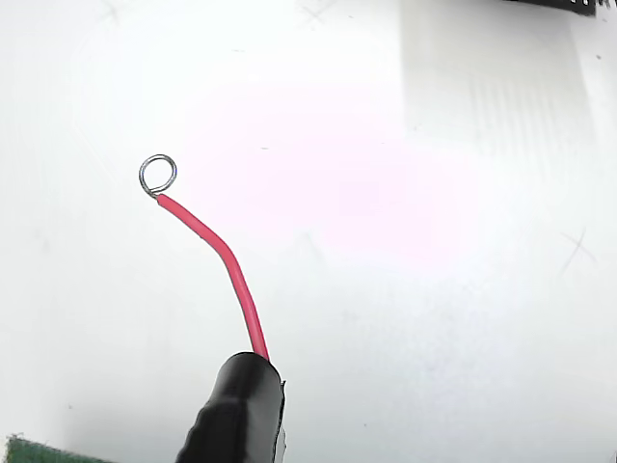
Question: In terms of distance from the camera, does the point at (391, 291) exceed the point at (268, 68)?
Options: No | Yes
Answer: No

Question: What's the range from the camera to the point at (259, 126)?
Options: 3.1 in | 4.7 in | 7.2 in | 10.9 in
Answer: 10.9 in

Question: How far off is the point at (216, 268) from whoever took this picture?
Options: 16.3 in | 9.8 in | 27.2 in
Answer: 9.8 in

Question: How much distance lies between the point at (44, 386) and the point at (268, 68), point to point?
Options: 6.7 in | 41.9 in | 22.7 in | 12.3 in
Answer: 6.7 in

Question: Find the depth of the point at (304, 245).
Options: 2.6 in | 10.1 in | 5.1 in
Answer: 10.1 in

